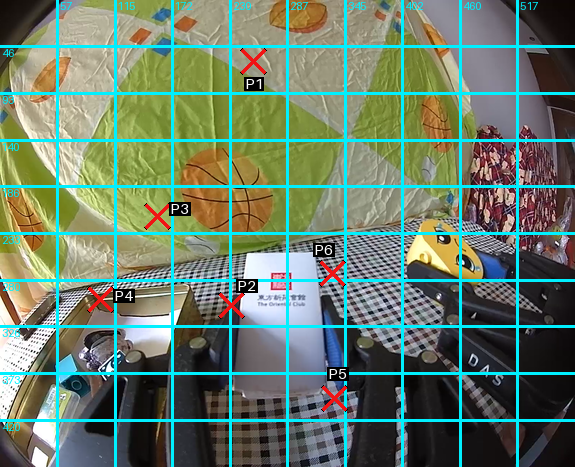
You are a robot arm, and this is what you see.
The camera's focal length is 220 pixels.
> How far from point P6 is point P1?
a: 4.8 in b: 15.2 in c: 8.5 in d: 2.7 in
b
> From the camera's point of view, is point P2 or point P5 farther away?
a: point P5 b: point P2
a
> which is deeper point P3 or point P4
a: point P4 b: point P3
b
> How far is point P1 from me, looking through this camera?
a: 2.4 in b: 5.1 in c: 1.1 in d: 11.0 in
d
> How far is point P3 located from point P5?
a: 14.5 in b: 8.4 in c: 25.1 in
a
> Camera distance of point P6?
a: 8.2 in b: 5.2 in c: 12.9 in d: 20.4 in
c
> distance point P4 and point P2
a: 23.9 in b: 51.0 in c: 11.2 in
c
